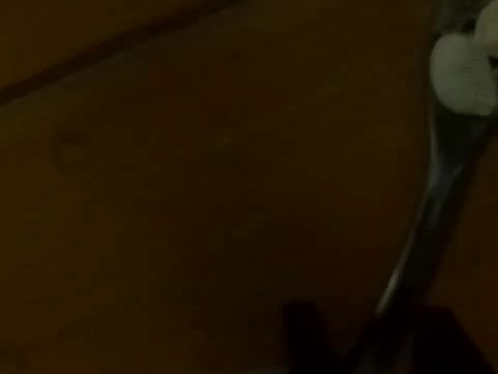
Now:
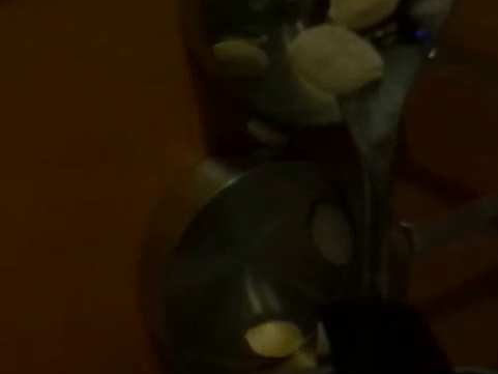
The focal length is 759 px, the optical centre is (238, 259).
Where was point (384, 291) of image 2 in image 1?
moved
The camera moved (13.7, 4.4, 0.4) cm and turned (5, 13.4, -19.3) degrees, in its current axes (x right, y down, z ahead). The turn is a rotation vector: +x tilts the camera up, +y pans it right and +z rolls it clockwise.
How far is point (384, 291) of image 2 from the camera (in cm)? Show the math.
In image 1: it moved, so can't triangulate
Depth by eye ≈ 16.7 cm
